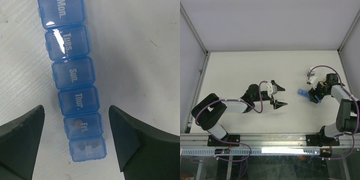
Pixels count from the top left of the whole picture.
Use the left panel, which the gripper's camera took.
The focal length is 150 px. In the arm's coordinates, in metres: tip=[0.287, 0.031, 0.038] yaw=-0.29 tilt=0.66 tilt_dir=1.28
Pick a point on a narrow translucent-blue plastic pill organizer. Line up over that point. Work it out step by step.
Narrow translucent-blue plastic pill organizer: at (72, 75)
Where the gripper would land: (76, 108)
Gap right in the image ≈ -0.005 m
Gap up in the image ≈ 0.034 m
Image right, in the arm's axes = (cos(yaw), sin(yaw)) = (cos(-0.29), sin(-0.29)) = (0.958, -0.286)
Image up, in the arm's axes = (-sin(yaw), cos(yaw)) = (0.286, 0.958)
Move = gap right × image right + gap up × image up = -0.005 × (0.958, -0.286) + 0.034 × (0.286, 0.958) = (0.005, 0.034) m
Goal = tip + move = (0.287, 0.031) + (0.005, 0.034) = (0.292, 0.065) m
Length of the move = √(0.005² + 0.034²) = 0.034 m
Lined up already (within 0.02 m)? 0.034 ≥ 0.02, so no
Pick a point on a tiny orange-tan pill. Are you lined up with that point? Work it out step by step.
Tiny orange-tan pill: at (77, 123)
Where the gripper would land: (76, 108)
Gap right in the image ≈ 0.001 m
Gap up in the image ≈ -0.016 m
Image right, in the arm's axes = (cos(yaw), sin(yaw)) = (cos(-0.29), sin(-0.29)) = (0.958, -0.286)
Image up, in the arm's axes = (-sin(yaw), cos(yaw)) = (0.286, 0.958)
Move = gap right × image right + gap up × image up = 0.001 × (0.958, -0.286) + (-0.016) × (0.286, 0.958) = (-0.004, -0.016) m
Goal = tip + move = (0.287, 0.031) + (-0.004, -0.016) = (0.283, 0.015) m
Length of the move = √((-0.004)² + (-0.016)²) = 0.016 m
Lined up (within 0.02 m)? 0.016 < 0.02, so yes
